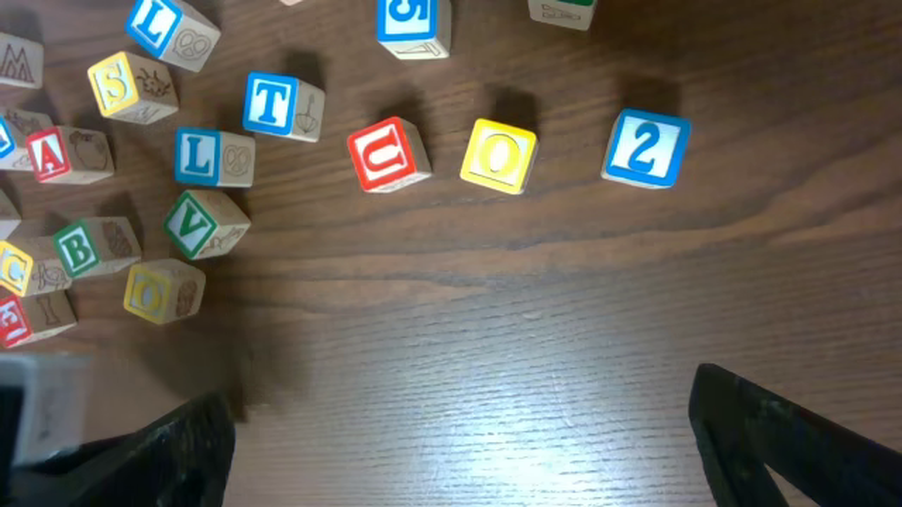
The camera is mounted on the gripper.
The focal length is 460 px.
(1) Which edge of the image, left or right, should be trimmed inward to remove the yellow-topped cube at (x=130, y=78) while keeping the yellow block at (x=499, y=157)?
a) left
b) right
Solution: a
(2) Pushing it away from the image centre, which direction does the yellow-topped cube at (x=130, y=78) go: left or right?
a) right
b) left
Solution: b
